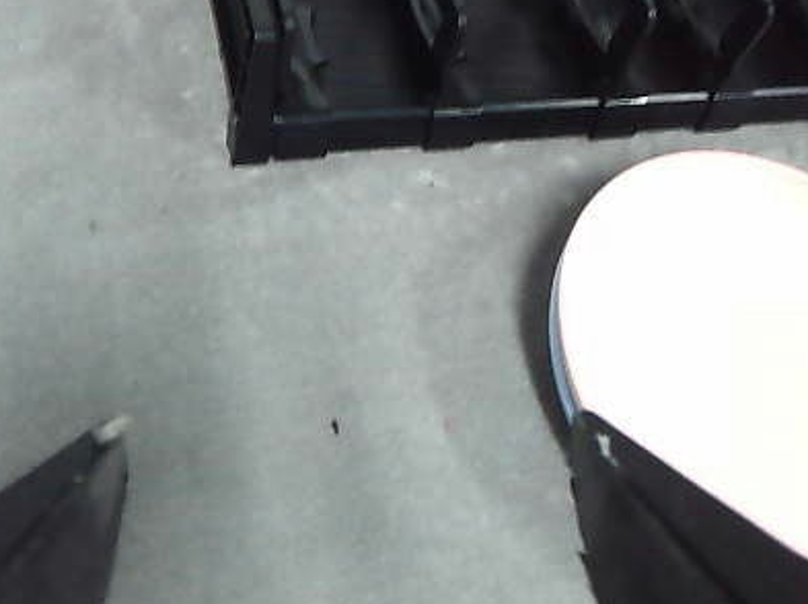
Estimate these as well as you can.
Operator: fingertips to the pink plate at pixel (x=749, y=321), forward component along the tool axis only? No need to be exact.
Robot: 26cm
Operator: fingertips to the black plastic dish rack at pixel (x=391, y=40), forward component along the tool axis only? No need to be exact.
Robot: 34cm
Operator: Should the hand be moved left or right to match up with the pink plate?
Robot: right
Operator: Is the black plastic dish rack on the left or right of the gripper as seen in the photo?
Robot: right
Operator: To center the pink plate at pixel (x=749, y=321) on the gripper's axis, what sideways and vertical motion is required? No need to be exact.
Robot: 17cm right / 11cm down
